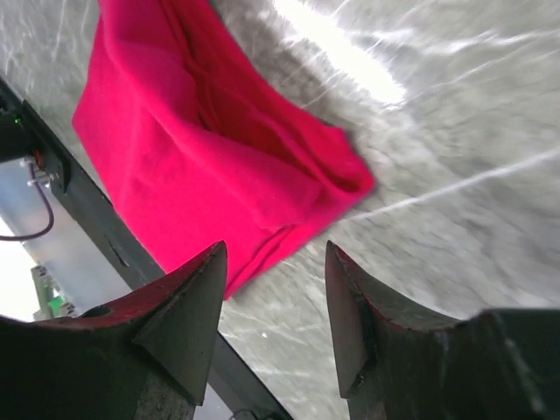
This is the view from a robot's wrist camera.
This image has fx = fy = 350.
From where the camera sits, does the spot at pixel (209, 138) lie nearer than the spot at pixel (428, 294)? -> yes
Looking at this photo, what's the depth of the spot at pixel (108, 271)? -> The camera is 53.6 cm from the spot at pixel (108, 271).
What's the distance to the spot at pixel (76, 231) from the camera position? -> 55.4 cm.
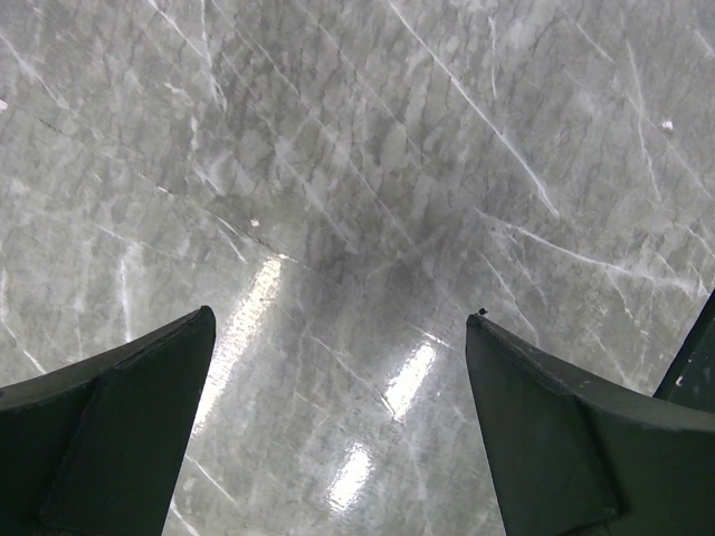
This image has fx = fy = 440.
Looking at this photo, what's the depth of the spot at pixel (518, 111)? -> The camera is 25.0 cm from the spot at pixel (518, 111).
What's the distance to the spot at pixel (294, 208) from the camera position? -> 25.0 cm.
